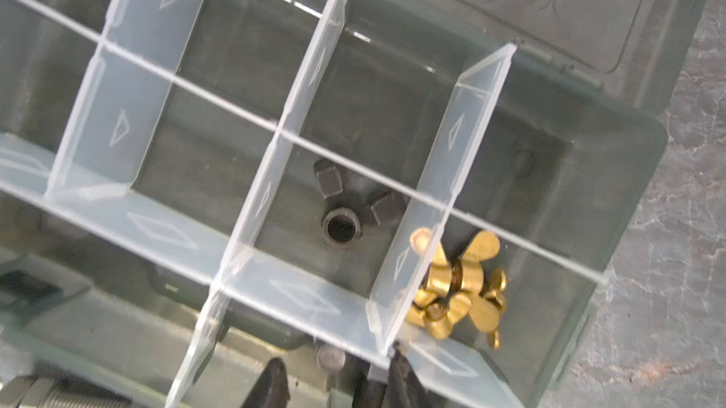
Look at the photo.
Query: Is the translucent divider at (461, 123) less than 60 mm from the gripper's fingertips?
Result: No.
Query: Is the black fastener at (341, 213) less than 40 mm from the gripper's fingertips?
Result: No.
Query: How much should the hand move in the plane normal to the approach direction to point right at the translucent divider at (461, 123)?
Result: 58 mm right, 47 mm up.
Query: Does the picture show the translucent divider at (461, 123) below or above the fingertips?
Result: Above.
